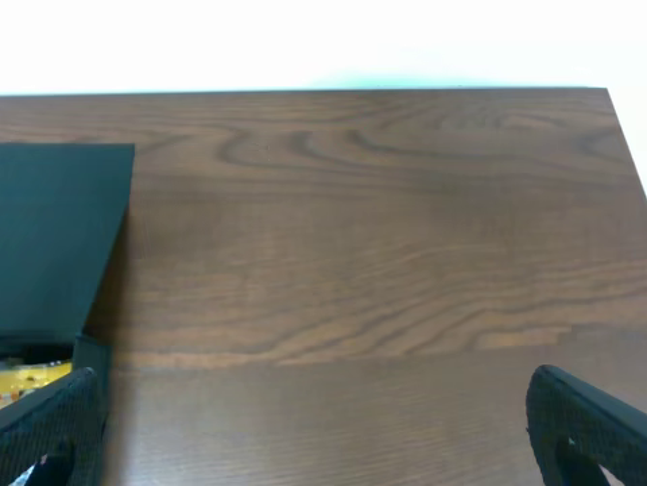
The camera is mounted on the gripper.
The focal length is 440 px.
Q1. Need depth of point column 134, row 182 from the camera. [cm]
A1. 52.3 centimeters

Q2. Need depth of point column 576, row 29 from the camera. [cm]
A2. 54.9 centimeters

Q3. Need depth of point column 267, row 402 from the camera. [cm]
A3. 45.7 centimeters

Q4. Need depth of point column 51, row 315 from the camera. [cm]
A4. 39.5 centimeters

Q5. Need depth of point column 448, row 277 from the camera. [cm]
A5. 52.4 centimeters

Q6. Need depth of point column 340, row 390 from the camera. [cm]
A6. 46.8 centimeters

